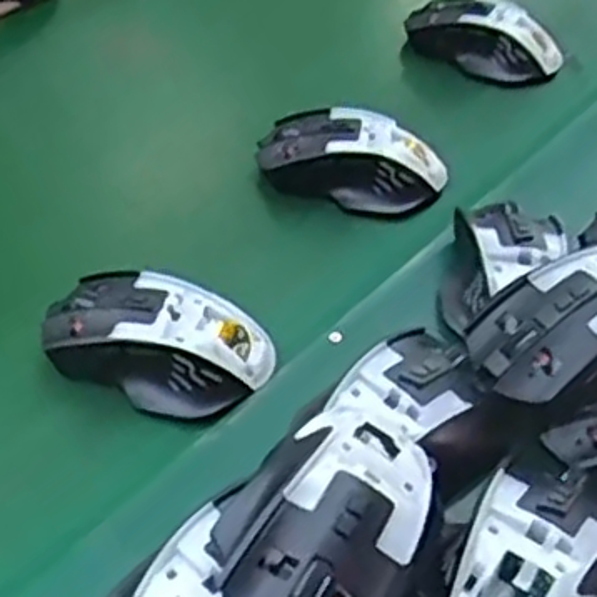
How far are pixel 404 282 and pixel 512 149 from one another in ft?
0.773

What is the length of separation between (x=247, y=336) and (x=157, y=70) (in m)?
0.599

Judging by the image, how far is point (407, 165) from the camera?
633mm

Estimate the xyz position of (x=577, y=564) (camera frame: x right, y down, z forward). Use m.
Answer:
(0.108, 0.103, 0.397)

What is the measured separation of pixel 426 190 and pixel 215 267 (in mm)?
554

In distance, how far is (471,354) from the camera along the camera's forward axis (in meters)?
0.496

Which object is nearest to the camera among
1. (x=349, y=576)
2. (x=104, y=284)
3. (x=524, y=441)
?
(x=349, y=576)

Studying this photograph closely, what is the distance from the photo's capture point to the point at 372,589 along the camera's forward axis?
1.218ft

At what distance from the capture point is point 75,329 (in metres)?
0.516

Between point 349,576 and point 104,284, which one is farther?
point 104,284

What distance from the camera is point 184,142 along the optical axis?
1.097 meters

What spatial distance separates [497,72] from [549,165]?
83mm

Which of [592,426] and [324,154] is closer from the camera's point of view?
[592,426]

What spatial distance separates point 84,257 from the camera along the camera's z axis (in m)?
1.126

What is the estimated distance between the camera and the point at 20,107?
1052mm

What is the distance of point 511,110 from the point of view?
2.567 feet

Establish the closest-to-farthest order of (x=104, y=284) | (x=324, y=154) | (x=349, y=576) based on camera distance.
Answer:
1. (x=349, y=576)
2. (x=104, y=284)
3. (x=324, y=154)

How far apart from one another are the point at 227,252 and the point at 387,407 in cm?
70.8

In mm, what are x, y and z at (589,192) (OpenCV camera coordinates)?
(208, -76, 729)

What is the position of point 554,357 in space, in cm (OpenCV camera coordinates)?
(11.8, 2.7, 47.0)

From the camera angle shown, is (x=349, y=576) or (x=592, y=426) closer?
(x=349, y=576)

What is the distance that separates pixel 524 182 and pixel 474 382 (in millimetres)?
335

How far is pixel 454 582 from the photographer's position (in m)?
0.395
